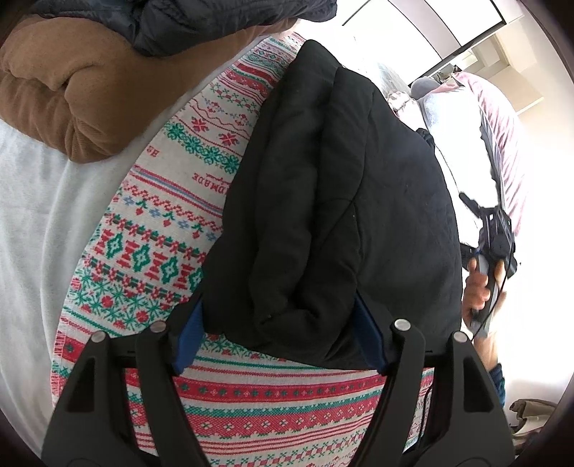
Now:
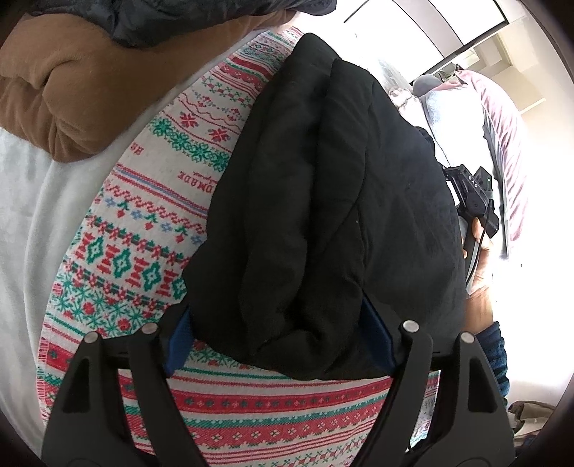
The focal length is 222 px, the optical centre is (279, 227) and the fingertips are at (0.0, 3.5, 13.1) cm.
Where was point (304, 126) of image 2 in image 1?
[308, 132]
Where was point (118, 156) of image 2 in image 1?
[135, 158]
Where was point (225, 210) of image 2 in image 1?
[239, 209]
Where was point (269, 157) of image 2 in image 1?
[277, 160]
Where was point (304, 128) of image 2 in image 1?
[308, 134]
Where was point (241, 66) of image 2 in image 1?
[246, 73]
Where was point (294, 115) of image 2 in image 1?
[299, 122]
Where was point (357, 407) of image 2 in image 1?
[361, 399]
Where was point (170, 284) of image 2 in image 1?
[187, 277]
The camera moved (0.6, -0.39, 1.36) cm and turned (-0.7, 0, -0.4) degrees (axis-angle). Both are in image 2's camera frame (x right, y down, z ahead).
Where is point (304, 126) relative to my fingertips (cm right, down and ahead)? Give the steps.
In image 1: (308, 132)
Lens distortion: small
Corrected for the turn = (308, 132) rotated by (0.7, 0, 0.4) degrees = (309, 129)
Shift in x = 309 − 304 = 5 px, too small to triangulate
Estimated depth ≈ 12.6 cm
Right of the camera ≈ 1.6 cm
Down from the camera ≈ -6.1 cm
From the fingertips = (right, down, depth) − fingertips = (1.6, -6.1, 12.6) − (0.0, 3.5, 13.1) = (1.6, -9.6, -0.5) cm
Between the fingers? no
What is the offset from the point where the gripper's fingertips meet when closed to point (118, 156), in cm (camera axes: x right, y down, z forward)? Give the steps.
In image 1: (135, 158)
Lens distortion: too large to triangulate
Estimated depth ≈ 12.1 cm
Right of the camera ≈ -11.4 cm
Down from the camera ≈ -5.0 cm
From the fingertips = (right, down, depth) − fingertips = (-11.4, -5.0, 12.1) − (0.0, 3.5, 13.1) = (-11.4, -8.5, -1.0) cm
Between the fingers? no
